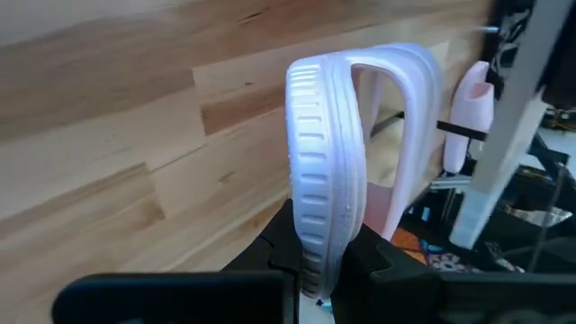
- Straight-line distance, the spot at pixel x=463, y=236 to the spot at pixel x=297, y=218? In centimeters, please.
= 16.1
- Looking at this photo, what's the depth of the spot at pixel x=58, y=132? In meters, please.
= 0.131
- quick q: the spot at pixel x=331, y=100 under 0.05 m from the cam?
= No.
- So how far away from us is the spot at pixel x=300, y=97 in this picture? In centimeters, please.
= 7.5
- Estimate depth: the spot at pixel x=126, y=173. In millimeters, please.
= 159
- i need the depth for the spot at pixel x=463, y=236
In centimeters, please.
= 18.6
